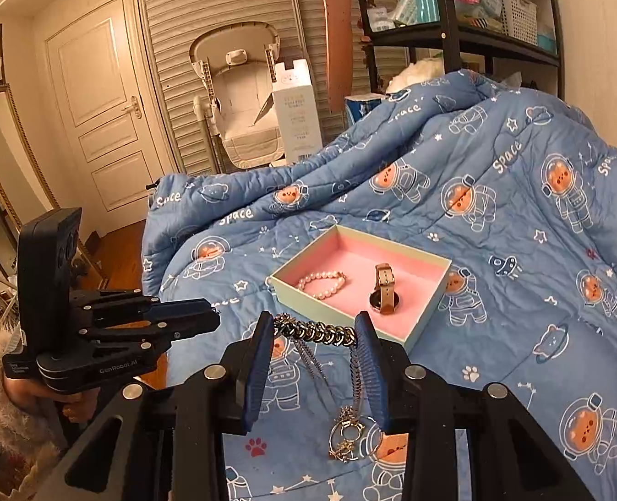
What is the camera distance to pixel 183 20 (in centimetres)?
106.6

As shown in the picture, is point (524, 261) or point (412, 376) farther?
point (524, 261)

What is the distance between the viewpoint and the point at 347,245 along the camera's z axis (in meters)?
0.468

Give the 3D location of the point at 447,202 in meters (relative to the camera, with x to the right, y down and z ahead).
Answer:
(0.245, -0.085, 0.451)

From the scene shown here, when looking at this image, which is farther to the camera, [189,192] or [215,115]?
[215,115]

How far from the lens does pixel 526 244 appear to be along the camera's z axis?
0.369 meters

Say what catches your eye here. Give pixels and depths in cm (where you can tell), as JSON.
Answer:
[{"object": "watch", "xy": [385, 291], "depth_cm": 33.4}, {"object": "pearl bracelet", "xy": [321, 282]}, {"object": "door", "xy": [103, 120], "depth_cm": 165.0}, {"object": "baby chair", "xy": [241, 101], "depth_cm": 138.8}, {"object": "chunky silver chain", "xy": [314, 333]}]

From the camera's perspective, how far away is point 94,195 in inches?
76.70

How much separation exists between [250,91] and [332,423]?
1.589 m

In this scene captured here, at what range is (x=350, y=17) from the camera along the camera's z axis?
0.778m

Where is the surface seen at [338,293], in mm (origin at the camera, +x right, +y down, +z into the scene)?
(44, 62, 403)

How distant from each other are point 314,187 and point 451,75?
45.8cm

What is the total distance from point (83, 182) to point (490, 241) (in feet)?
9.079

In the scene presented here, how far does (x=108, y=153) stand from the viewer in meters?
1.808

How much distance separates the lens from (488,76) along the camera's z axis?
105.9 centimetres

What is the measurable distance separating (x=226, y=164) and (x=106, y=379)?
4.757 feet

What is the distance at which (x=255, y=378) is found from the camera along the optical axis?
8.2 centimetres
